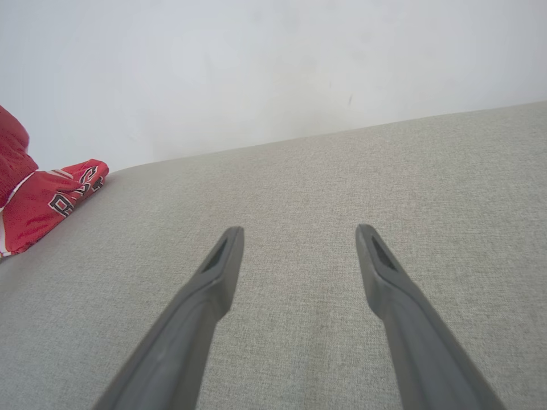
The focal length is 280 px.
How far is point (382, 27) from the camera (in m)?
0.48
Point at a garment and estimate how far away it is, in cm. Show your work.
Location: (47, 197)
Opposite edges: (15, 190), (49, 230)
Apparent size = sqrt((49 - 15)^2 + (230 - 190)^2) = 52 px
Actual size ≈ 7.7 cm
Depth = focal length * actual size / apparent size = 280 * 7.7 / 52 = 41.5 cm
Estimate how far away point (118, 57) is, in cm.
62.0
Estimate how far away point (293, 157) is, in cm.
39.4
